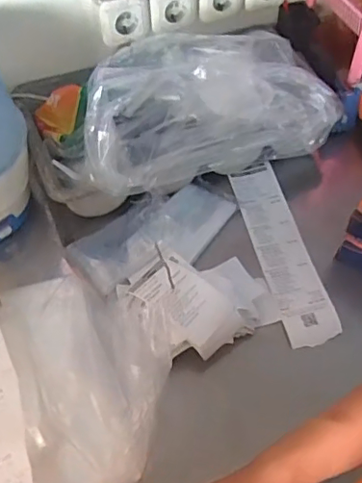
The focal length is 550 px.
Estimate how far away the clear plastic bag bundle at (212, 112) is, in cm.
84.9
